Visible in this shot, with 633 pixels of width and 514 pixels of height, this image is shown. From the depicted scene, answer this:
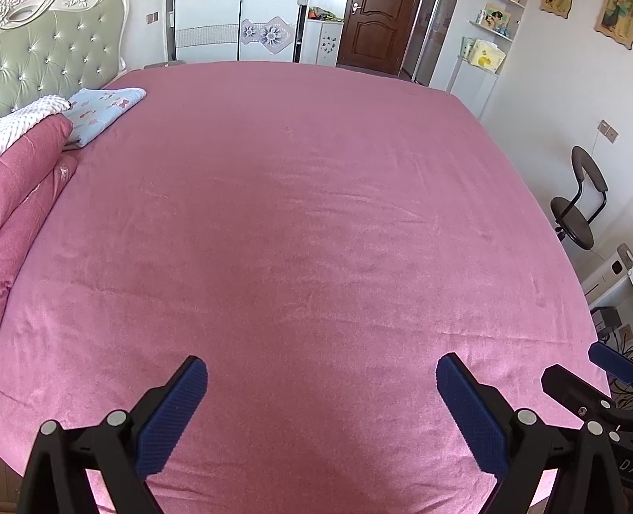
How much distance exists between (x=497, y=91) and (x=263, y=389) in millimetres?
3129

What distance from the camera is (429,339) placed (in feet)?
1.49

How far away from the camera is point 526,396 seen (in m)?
0.39

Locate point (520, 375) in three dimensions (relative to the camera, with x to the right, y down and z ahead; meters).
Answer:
(0.401, 0.224, 0.417)

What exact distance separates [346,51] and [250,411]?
4080mm

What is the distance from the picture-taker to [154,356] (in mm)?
389

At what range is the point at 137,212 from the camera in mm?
568

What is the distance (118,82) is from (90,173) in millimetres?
996

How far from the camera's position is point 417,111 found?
108.6 cm

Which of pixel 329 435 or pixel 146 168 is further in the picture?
pixel 146 168

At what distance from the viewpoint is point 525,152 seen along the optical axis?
6.008 ft

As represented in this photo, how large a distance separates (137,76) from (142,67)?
65.7 cm

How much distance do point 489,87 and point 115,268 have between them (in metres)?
3.20

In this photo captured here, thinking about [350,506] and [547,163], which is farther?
[547,163]

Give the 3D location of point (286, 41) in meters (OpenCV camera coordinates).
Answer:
(-0.262, -1.878, 1.933)

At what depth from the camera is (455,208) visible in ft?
2.26

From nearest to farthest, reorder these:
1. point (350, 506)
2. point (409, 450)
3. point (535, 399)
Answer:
point (350, 506), point (409, 450), point (535, 399)

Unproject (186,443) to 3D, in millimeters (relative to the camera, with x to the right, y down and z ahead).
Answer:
(-189, 263, 312)

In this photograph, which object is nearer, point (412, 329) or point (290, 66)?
point (412, 329)

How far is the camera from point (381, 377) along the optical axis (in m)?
0.41

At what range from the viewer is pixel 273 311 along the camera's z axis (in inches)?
18.23

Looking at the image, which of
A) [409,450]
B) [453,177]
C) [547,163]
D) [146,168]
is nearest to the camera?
[409,450]

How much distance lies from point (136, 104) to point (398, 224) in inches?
46.68
